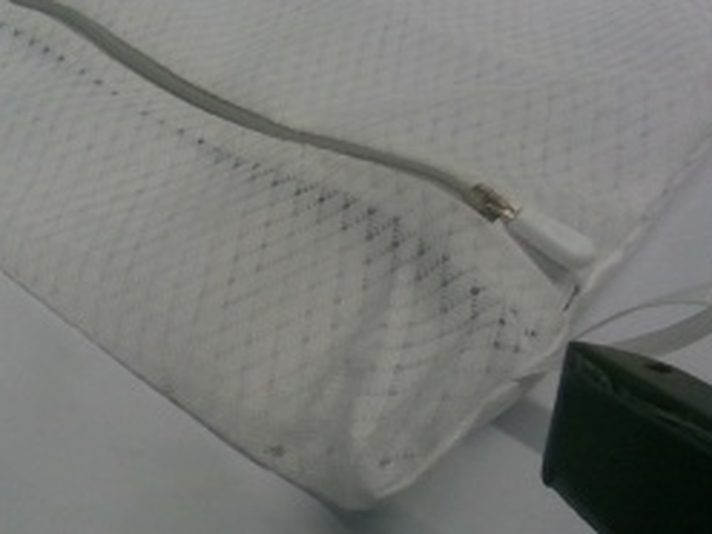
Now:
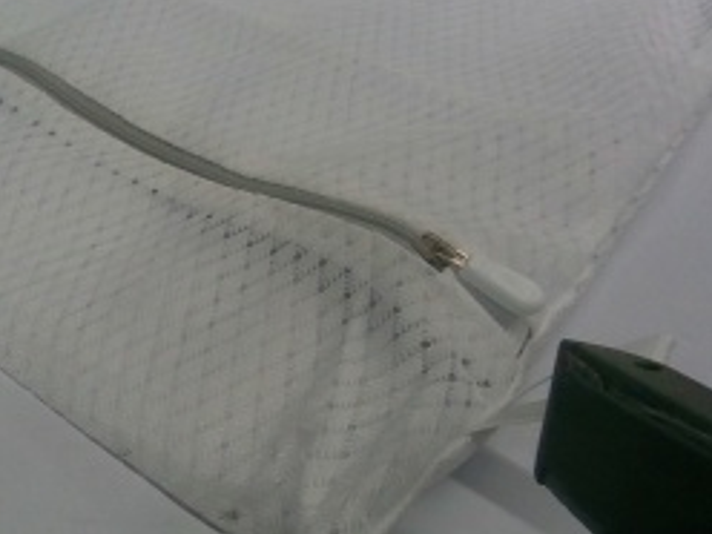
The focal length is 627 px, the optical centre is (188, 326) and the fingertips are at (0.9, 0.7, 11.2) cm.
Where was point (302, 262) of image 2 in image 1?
[351, 211]
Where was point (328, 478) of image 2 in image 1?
[377, 413]
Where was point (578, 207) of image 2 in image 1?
[629, 169]
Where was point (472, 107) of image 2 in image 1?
[523, 68]
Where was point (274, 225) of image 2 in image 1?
[322, 175]
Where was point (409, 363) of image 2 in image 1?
[458, 308]
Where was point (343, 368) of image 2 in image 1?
[391, 313]
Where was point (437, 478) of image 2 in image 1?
[485, 418]
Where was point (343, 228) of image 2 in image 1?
[392, 178]
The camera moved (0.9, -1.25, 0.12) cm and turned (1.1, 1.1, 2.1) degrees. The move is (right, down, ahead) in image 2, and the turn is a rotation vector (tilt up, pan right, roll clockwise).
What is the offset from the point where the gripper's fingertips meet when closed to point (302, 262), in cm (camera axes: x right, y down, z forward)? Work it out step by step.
Match in image 1: (351, 211)
Lens distortion: small
Without the rotation = (351, 211) rotated by (-1.1, -1.1, -2.1) degrees = (334, 218)
Shift in y = 218 − 262 = -44 px
Pixels from centre = 218 − 326 = -108 px
Depth = (focal length × move down − pixels from centre × move ahead) ÷ shift = (627 × (-1.25) − (-108) × 0.12) ÷ (-44) = (-783.75 − (-12.96)) ÷ (-44) = -770.79 ÷ (-44) = 17.5 cm
Right of the camera = (x − centre x) × depth ÷ focal length = (302 − 188) × 17.5 ÷ 627 = 3.2 cm
Down from the camera = (y − centre y) × depth ÷ focal length = (262 − 326) × 17.5 ÷ 627 = -1.8 cm
From the fingertips = (right, down, depth) − fingertips = (3.2, -1.8, 17.5) − (0.9, 0.7, 11.2) = (2.3, -2.5, 6.3) cm
Between the fingers? no
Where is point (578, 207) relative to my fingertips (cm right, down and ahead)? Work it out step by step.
Match in image 1: (629, 169)
Lens distortion: small
Without the rotation = (629, 169) rotated by (-1.1, -1.1, -2.1) degrees = (604, 168)
Shift in y = 168 − 207 = -39 px
Pixels from centre = 168 − 326 = -158 px
Depth = (focal length × move down − pixels from centre × move ahead) ÷ shift = (627 × (-1.25) − (-158) × 0.12) ÷ (-39) = (-783.75 − (-18.96)) ÷ (-39) = -764.79 ÷ (-39) = 19.6 cm
Right of the camera = (x − centre x) × depth ÷ focal length = (578 − 188) × 19.6 ÷ 627 = 12.2 cm
Down from the camera = (y − centre y) × depth ÷ focal length = (207 − 326) × 19.6 ÷ 627 = -3.7 cm
From the fingertips = (right, down, depth) − fingertips = (12.2, -3.7, 19.6) − (0.9, 0.7, 11.2) = (11.3, -4.4, 8.4) cm
Between the fingers? no
